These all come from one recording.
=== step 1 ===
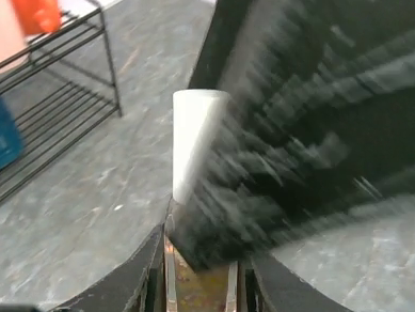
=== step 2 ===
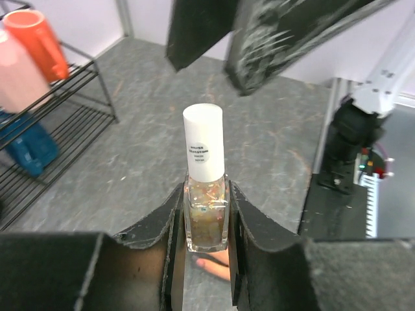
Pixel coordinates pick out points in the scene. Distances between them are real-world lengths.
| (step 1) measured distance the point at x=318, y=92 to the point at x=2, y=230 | 19.6 in |
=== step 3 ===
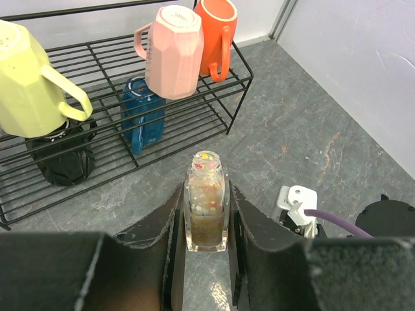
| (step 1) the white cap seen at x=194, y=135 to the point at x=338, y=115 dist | 1.6 in |
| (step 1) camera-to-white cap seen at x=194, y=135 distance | 4.0 in |
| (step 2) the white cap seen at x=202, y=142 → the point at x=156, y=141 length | 19.7 in |
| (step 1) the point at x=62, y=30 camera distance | 18.7 in |
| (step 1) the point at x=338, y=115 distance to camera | 2.7 in |
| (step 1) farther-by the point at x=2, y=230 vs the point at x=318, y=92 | 16.3 in |
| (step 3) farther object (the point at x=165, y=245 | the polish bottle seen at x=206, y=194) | the polish bottle seen at x=206, y=194 |
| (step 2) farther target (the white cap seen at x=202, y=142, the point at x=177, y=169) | the point at x=177, y=169 |
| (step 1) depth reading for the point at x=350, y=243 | 19.1 in |
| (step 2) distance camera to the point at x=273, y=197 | 19.7 in |
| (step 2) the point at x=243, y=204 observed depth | 4.4 in |
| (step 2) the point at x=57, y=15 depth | 26.3 in |
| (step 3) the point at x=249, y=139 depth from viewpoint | 22.7 in |
